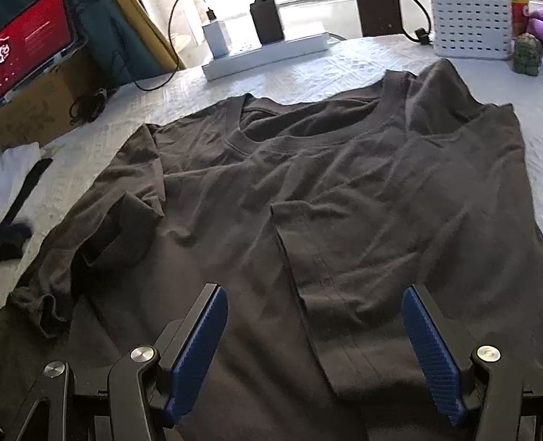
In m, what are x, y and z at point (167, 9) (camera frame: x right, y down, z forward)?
(-0.743, -1.375, 1.710)

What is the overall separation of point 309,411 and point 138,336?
115mm

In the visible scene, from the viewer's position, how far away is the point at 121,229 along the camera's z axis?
213 millimetres

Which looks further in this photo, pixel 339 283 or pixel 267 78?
pixel 267 78

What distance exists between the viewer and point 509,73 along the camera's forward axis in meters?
0.241

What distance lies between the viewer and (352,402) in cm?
11.4

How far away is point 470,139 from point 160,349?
0.701 feet

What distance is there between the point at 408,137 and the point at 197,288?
0.170 m

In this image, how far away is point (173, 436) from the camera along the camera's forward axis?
0.133m

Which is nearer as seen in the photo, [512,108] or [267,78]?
[512,108]

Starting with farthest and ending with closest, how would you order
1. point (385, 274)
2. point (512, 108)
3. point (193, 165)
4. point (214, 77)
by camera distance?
point (214, 77) > point (193, 165) > point (512, 108) > point (385, 274)

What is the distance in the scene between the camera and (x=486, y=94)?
0.231 m

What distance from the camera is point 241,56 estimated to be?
1.369ft

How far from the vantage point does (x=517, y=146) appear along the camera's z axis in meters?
0.160

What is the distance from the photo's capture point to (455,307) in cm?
12.9

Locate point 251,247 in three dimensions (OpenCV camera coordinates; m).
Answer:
(-0.013, 0.017, 0.199)

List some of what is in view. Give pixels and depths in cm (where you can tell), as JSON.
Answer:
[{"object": "white perforated basket", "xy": [471, 7], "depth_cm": 23.4}, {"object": "white power strip", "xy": [265, 55], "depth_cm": 41.4}, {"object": "dark grey T-shirt", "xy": [370, 206], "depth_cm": 18.5}, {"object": "red-screened tablet", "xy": [31, 43]}]

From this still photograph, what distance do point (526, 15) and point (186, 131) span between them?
0.463 meters
